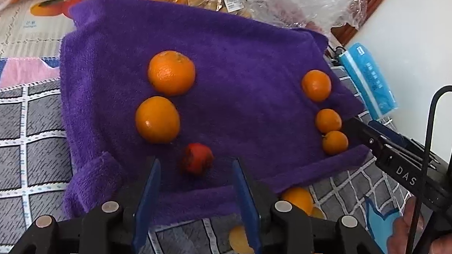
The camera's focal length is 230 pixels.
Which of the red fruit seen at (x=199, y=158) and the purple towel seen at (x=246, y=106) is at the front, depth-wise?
The red fruit sits closer.
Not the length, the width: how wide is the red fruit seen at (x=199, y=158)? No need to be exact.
It measures about 2 centimetres.
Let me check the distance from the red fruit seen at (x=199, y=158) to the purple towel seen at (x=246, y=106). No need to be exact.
Roughly 9 centimetres.
